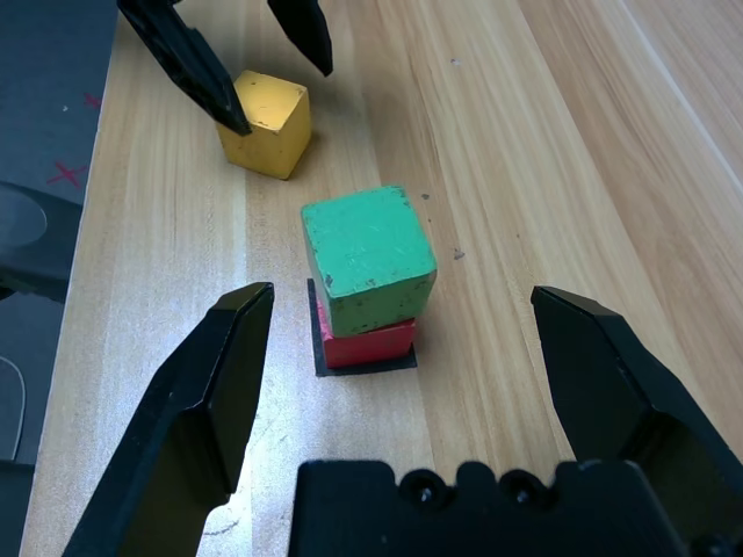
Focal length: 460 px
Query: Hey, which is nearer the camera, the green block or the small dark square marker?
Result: green block
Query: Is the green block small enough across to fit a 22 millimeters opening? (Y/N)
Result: N
